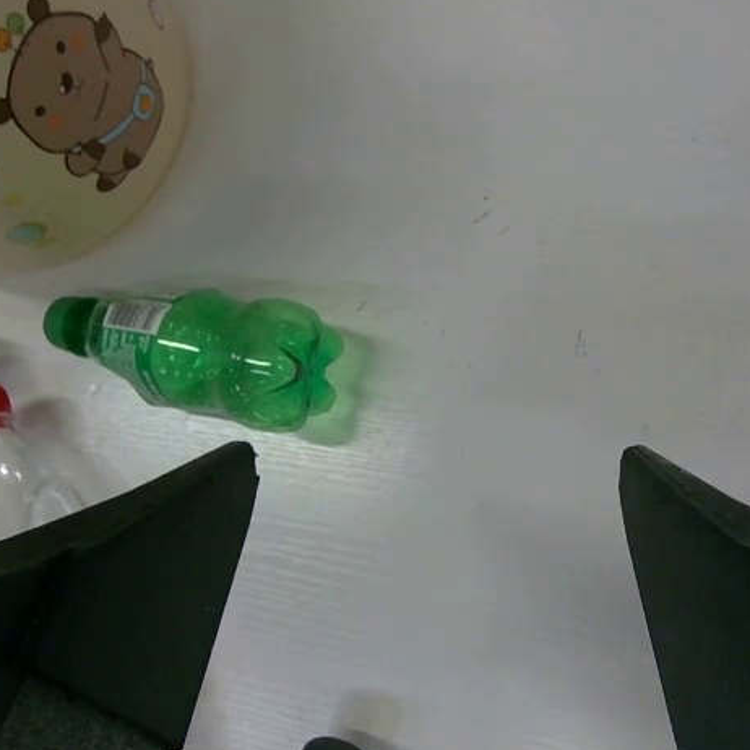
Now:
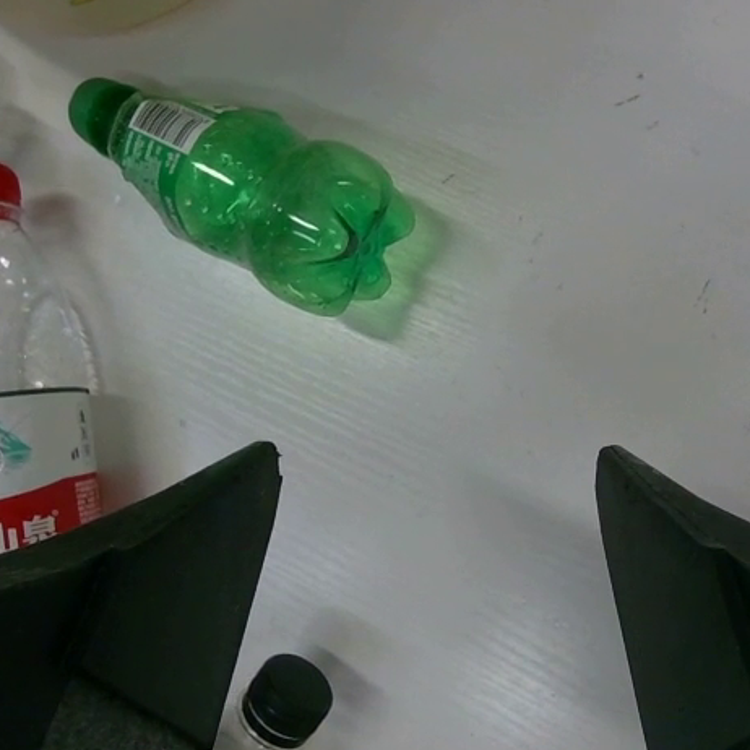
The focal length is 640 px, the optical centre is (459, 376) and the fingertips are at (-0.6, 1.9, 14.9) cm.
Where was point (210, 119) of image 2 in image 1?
[168, 304]
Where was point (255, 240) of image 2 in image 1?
[223, 385]
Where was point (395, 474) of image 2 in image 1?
[378, 553]
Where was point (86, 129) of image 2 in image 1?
[62, 338]
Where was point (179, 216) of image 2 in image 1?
[156, 384]
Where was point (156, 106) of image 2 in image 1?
[122, 305]
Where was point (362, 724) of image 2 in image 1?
out of view
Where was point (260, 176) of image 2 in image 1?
[216, 336]
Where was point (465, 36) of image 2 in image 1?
[347, 199]
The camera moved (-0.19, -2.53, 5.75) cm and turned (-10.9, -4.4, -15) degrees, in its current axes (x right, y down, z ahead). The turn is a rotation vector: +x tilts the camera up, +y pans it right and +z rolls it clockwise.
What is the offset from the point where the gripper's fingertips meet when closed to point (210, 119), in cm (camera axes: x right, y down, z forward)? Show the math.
Same point in image 1: (168, 304)
Lens distortion: small
With the camera's turn undone = (168, 304) rotated by (10.9, 4.4, 15) degrees = (257, 112)
Disparity in x = 257 - 210 = 47 px
Pixels from centre = 257 - 459 = -202 px
Depth = (focal length * move right - pixels from centre * move ahead) / disparity = (640 * (-0.19) - (-202) * 5.75) / 47 = (-121.6 - (-1161.5)) / 47 = 1039.9 / 47 = 22.1 cm
Right of the camera ≈ -8.7 cm
Down from the camera ≈ -9.0 cm
Offset = (right, down, depth) - fingertips = (-8.7, -9.0, 22.1) - (-0.6, 1.9, 14.9) = (-8.1, -10.9, 7.2) cm
If I closed now, would that point be between the fingertips? no
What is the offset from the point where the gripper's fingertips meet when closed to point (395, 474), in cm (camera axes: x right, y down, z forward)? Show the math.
Same point in image 1: (378, 553)
Lens distortion: small
With the camera's turn undone = (378, 553) rotated by (10.9, 4.4, 15) degrees = (403, 408)
Disparity in y = 408 - 474 = -66 px
Pixels from centre = 408 - 376 = 32 px
Depth = (focal length * move down - pixels from centre * move ahead) / disparity = (640 * (-2.53) - 32 * 5.75) / (-66) = (-1619.2 - 184) / (-66) = -1803.2 / (-66) = 27.3 cm
Right of the camera = (x - centre x) * depth / focal length = (395 - 459) * 27.3 / 640 = -2.7 cm
Down from the camera = (y - centre y) * depth / focal length = (474 - 376) * 27.3 / 640 = 4.2 cm
Offset = (right, down, depth) - fingertips = (-2.7, 4.2, 27.3) - (-0.6, 1.9, 14.9) = (-2.1, 2.3, 12.4) cm
If I closed now, would that point be between the fingertips? no
